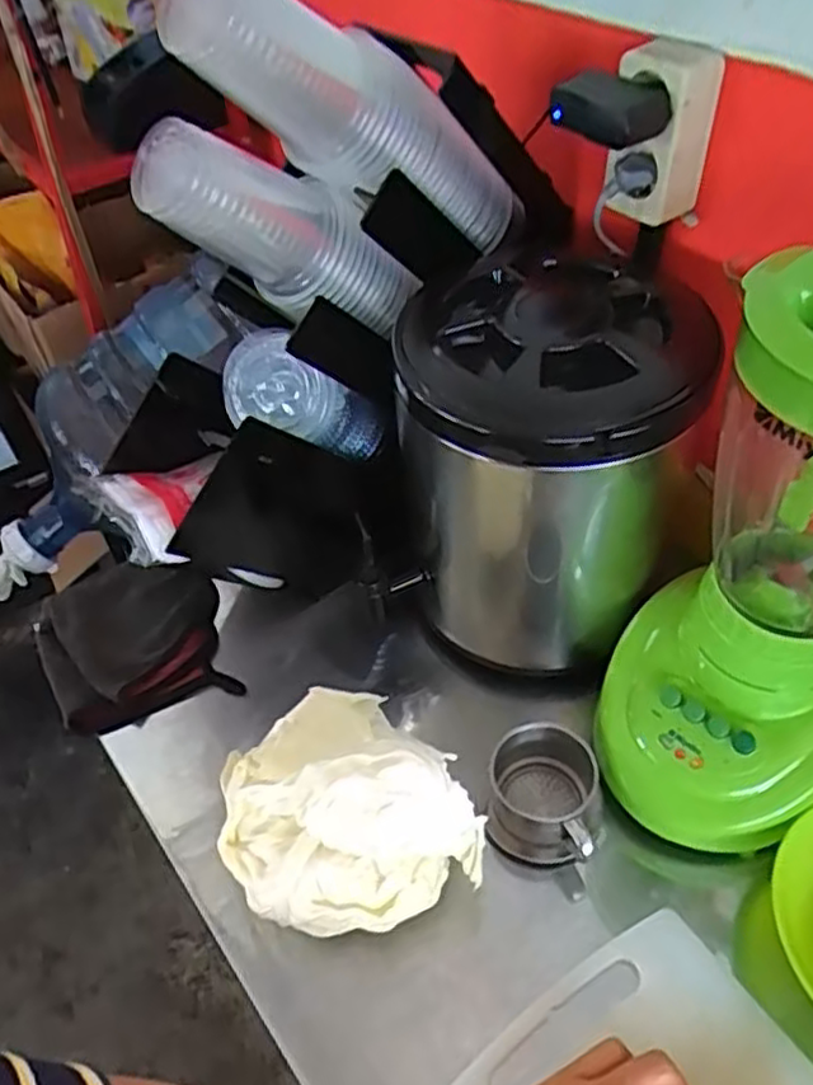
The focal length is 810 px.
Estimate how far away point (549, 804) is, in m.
0.558
